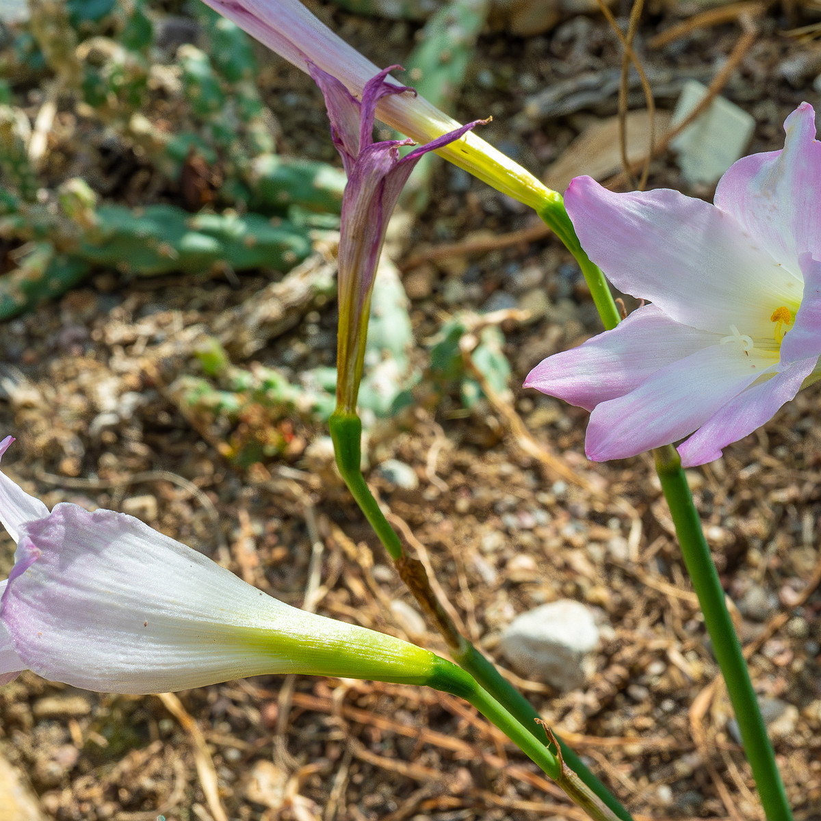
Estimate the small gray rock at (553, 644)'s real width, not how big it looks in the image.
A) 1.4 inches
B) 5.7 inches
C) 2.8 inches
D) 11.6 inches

A) 1.4 inches

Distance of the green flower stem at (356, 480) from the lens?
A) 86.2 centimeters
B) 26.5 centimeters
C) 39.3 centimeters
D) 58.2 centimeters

B) 26.5 centimeters

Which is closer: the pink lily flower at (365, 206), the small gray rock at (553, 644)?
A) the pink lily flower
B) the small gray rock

A) the pink lily flower

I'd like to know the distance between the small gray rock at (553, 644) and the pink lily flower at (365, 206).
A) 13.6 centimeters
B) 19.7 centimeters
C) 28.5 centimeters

C) 28.5 centimeters

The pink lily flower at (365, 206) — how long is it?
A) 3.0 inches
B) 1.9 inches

A) 3.0 inches

